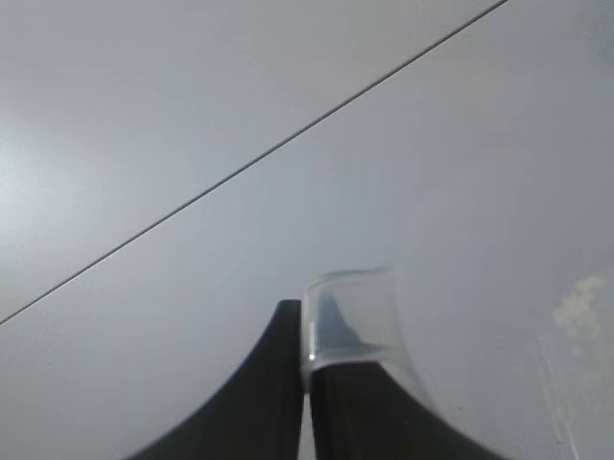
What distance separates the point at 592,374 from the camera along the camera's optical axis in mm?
321

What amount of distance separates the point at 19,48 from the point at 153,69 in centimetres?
12.1

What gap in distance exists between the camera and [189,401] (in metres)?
0.38

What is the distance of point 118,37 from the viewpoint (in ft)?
1.37

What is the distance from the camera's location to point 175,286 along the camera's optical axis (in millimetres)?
393

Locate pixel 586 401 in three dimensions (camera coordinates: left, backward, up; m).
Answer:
(-0.172, -0.319, -0.117)

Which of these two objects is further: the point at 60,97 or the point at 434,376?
the point at 60,97

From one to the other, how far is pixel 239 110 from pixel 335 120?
0.261ft

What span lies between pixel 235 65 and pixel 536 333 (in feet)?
0.98

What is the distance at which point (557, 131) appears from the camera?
33.8cm

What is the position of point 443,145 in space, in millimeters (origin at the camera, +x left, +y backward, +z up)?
(-91, -354, 52)

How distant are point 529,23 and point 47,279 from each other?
0.42m

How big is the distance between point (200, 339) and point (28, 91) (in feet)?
0.86

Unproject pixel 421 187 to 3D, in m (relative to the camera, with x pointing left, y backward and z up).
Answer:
(-0.075, -0.353, 0.022)

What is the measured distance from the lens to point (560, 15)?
346mm

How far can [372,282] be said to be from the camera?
347 millimetres

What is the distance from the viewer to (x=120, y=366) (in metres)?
0.39

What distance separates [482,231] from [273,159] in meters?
0.16

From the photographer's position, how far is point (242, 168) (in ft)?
1.29
